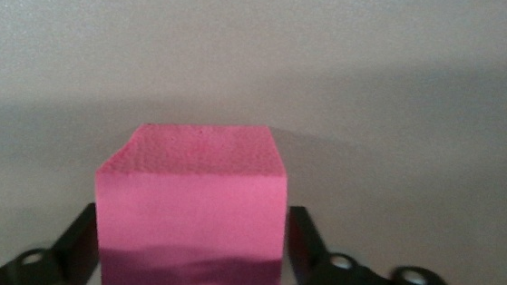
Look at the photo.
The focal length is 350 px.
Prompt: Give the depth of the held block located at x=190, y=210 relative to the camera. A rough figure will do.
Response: Relative to the camera, the held block located at x=190, y=210 sits at a depth of 4 inches.

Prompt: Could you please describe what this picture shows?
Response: A bright pink block sits between two black gripper fingers in front of a plain grey surface with soft shadows.

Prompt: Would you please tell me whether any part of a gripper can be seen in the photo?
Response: Yes, parts of a gripper are visible.

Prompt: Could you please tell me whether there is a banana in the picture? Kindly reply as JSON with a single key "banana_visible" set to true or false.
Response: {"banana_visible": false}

